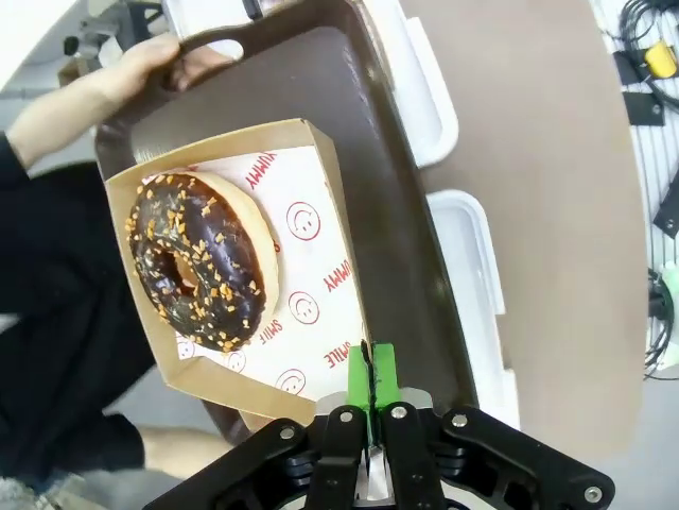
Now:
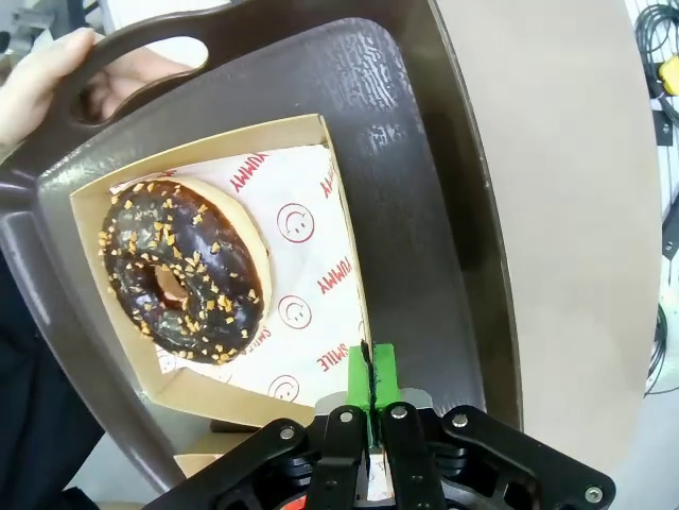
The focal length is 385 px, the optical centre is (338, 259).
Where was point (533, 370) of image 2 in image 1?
[524, 324]
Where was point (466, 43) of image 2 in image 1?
[444, 40]
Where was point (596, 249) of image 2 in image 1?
[575, 210]
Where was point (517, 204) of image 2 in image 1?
[494, 169]
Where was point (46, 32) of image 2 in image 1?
[112, 39]
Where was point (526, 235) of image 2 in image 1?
[505, 195]
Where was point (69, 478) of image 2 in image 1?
[112, 398]
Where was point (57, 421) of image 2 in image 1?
[111, 343]
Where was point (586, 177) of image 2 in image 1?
[558, 146]
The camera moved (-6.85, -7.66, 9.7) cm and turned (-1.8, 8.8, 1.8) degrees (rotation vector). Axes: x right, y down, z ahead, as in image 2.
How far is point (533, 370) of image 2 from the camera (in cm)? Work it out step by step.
In image 1: (524, 324)
Lens distortion: too large to triangulate
Depth by eye: about 45.8 cm
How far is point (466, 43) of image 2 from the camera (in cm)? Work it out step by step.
In image 1: (444, 40)
Lens distortion: too large to triangulate
Depth by eye: about 33.1 cm
